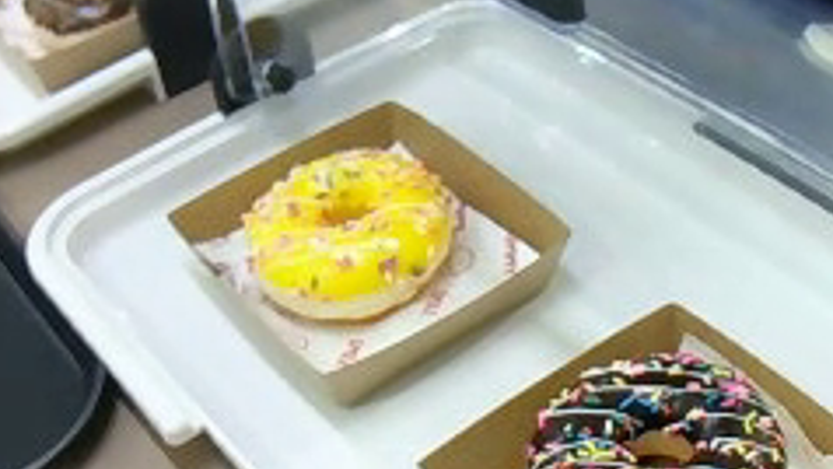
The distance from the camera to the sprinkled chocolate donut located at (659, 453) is 17.5 in.
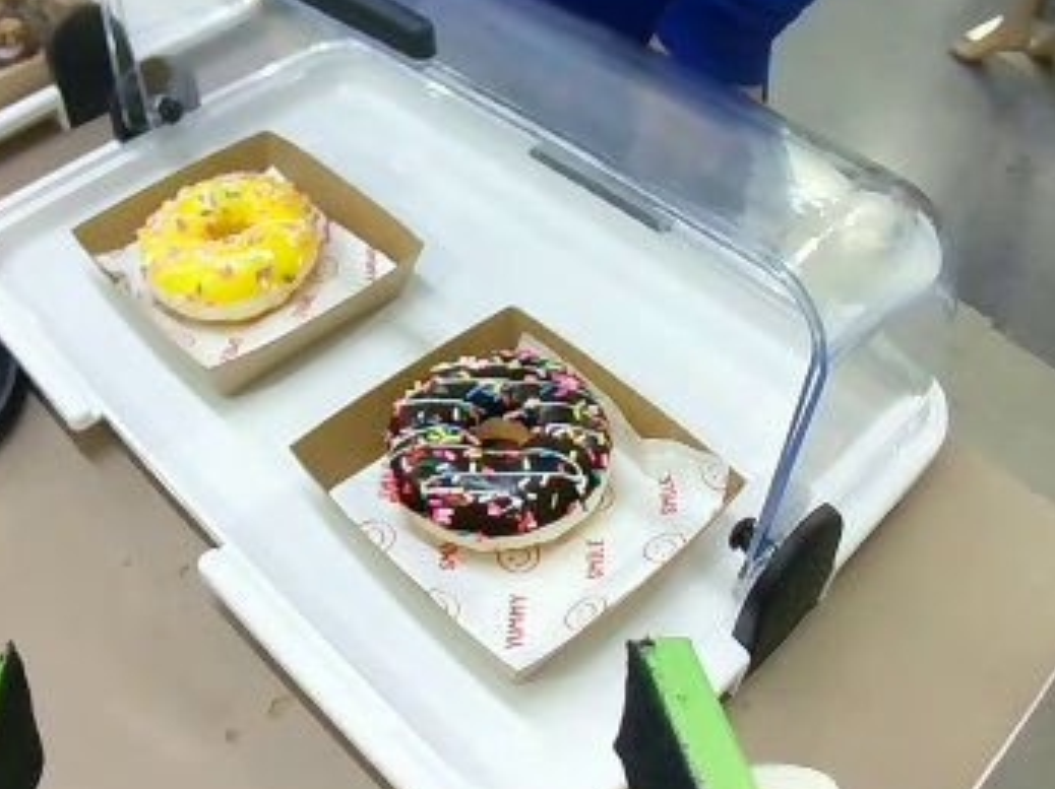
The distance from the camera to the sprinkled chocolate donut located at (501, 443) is 17.4 in.
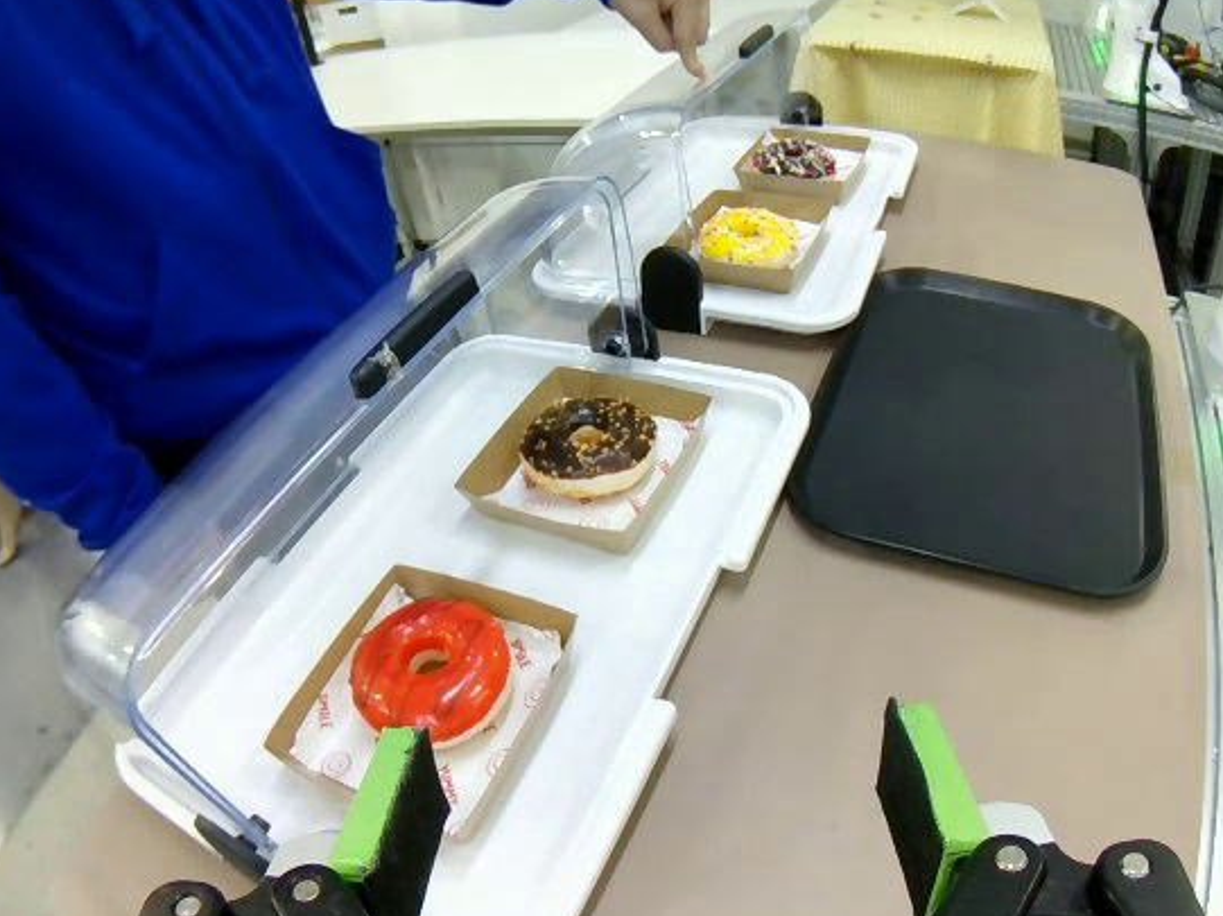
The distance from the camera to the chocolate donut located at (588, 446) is 22.0 in.
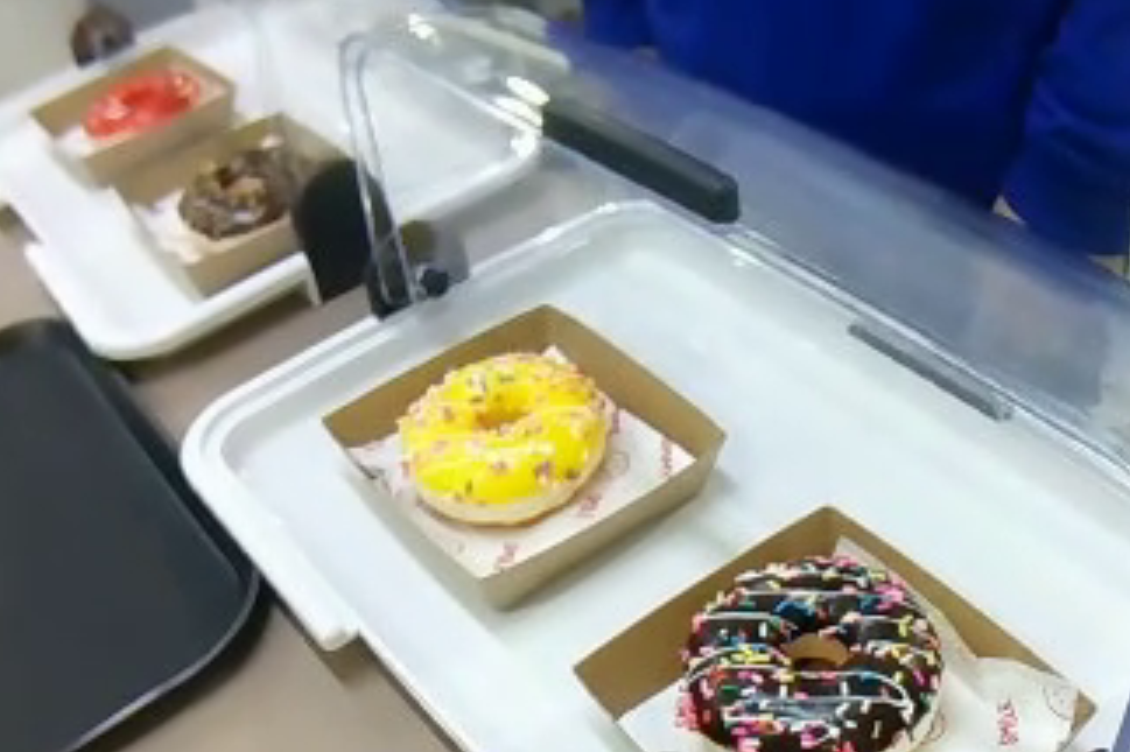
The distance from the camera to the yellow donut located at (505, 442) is 21.2 in.
